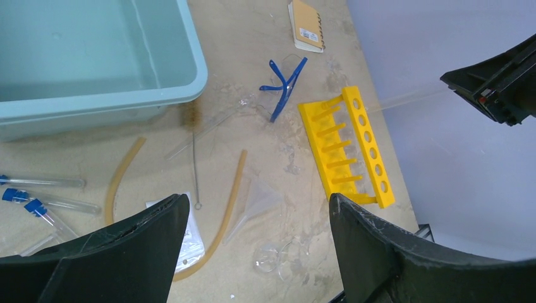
How far must the fingertips go to be at the blue cap near (34, 206) (cm)? A rough figure will do. Return JSON.
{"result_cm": 27}
